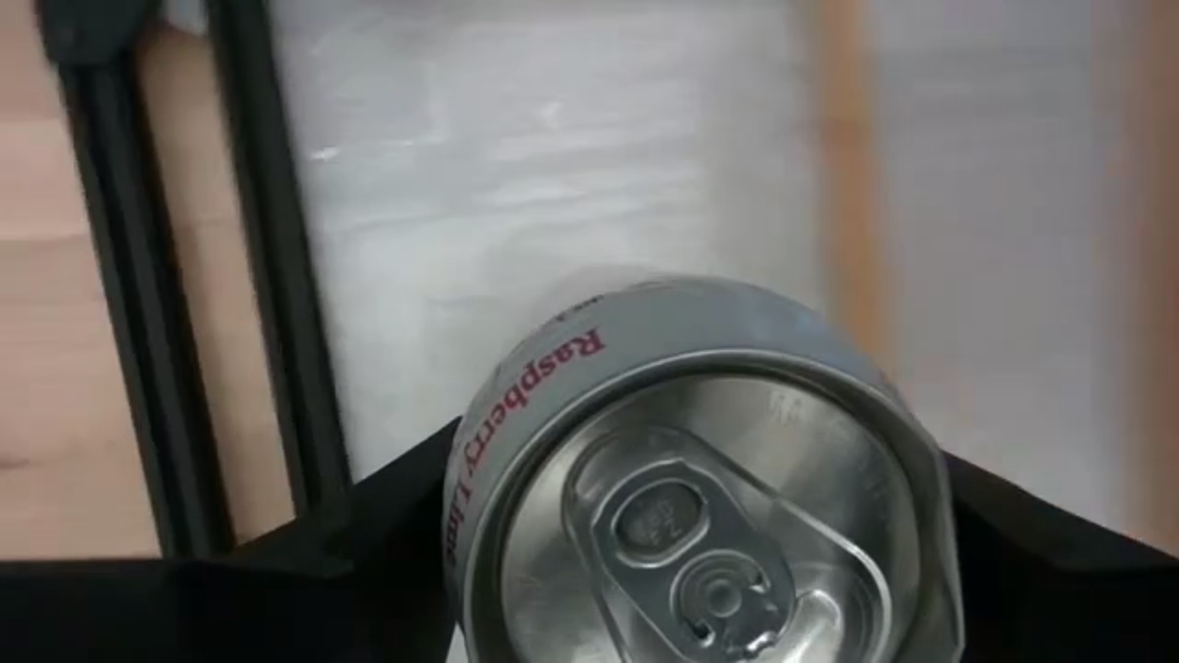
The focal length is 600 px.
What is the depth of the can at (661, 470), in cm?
7.6
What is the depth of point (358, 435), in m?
0.274
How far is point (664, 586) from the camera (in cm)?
7.1
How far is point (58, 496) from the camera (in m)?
0.247
